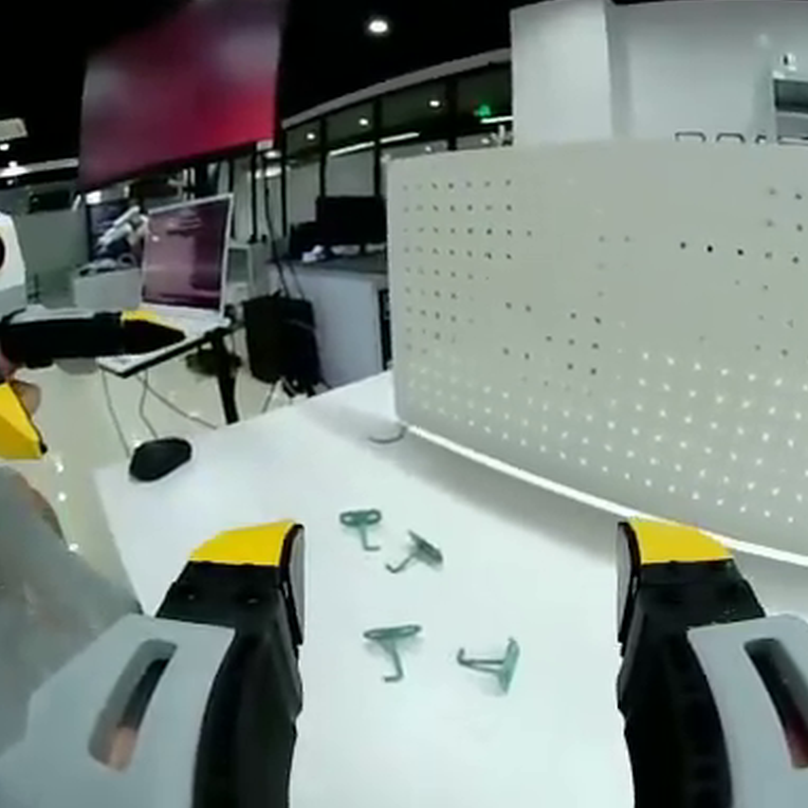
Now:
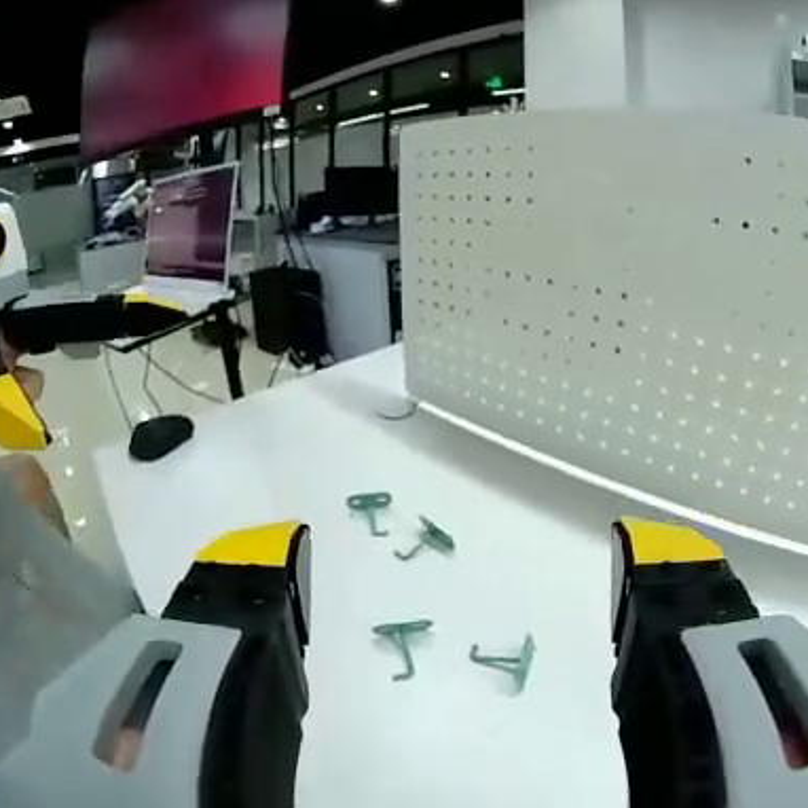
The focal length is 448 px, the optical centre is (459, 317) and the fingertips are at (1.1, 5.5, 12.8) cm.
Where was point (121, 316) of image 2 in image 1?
[119, 333]
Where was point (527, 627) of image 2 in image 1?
[511, 631]
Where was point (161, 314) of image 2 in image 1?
[159, 332]
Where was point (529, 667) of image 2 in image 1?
[513, 669]
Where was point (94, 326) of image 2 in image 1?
[91, 343]
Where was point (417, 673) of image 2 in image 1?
[406, 676]
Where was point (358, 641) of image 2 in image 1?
[350, 646]
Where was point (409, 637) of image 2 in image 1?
[398, 642]
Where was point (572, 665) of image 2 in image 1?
[556, 669]
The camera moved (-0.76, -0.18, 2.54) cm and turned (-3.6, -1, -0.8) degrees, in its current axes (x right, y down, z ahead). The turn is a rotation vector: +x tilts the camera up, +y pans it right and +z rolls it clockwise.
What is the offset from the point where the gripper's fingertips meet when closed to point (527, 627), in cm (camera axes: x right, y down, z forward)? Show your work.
In image 1: (511, 631)
Lens distortion: too large to triangulate
Estimated depth ≈ 26.8 cm
Right of the camera ≈ 5.0 cm
Down from the camera ≈ 22.7 cm
From the fingertips = (right, down, depth) − fingertips = (5.0, 22.7, 26.8) − (1.1, 5.5, 12.8) = (3.9, 17.2, 14.0) cm
Between the fingers? no
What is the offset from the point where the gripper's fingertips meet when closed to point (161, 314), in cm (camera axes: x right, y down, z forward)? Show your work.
In image 1: (159, 332)
Lens distortion: too large to triangulate
Estimated depth ≈ 24.0 cm
Right of the camera ≈ -19.0 cm
Down from the camera ≈ -0.2 cm
From the fingertips = (right, down, depth) − fingertips = (-19.0, -0.2, 24.0) − (1.1, 5.5, 12.8) = (-20.1, -5.7, 11.2) cm
Between the fingers? no
